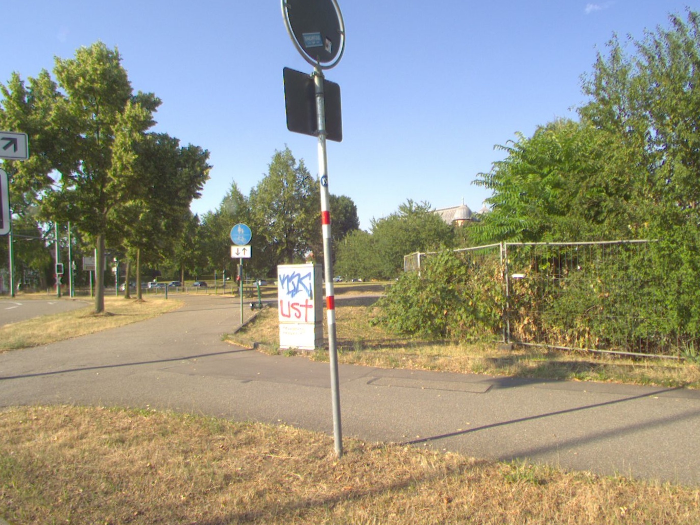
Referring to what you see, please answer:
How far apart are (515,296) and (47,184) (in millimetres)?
15238

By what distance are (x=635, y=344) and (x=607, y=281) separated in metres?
1.67

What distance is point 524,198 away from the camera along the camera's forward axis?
9850mm

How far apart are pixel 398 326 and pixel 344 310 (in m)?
7.25

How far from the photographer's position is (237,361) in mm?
8392

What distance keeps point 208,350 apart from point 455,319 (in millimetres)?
5315

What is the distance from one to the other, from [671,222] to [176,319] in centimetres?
1428

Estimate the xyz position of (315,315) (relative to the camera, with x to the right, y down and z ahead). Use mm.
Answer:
(-601, 882, 8660)

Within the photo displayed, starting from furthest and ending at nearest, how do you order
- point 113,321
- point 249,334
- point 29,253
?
point 29,253, point 113,321, point 249,334

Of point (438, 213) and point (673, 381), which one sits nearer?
point (673, 381)

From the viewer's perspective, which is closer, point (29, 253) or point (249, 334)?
point (249, 334)

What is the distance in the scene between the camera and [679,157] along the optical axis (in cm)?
763

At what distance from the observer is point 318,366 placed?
7694 mm

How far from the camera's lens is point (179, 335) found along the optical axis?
12706 millimetres

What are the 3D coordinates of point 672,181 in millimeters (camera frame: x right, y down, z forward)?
(5378, -1301, 8512)

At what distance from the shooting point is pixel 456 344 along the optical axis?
9.90 m

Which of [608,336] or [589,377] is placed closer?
[589,377]

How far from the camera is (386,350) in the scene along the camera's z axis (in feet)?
28.7

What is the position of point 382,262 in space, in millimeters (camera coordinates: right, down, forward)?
(4016, 37, 63136)

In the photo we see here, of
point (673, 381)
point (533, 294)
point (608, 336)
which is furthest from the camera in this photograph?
point (533, 294)

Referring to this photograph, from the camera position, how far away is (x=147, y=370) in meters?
8.00

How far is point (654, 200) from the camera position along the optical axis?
324 inches

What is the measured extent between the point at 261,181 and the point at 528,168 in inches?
925
